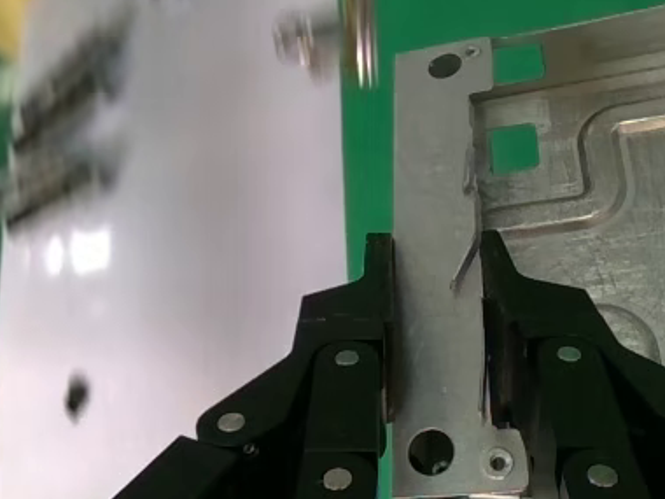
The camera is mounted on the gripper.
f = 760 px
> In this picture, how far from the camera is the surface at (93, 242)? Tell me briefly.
It's about 602 mm away.
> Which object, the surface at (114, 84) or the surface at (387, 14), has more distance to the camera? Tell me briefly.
The surface at (114, 84) lies farther out.
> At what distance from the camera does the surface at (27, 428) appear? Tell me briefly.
That's 594 mm.
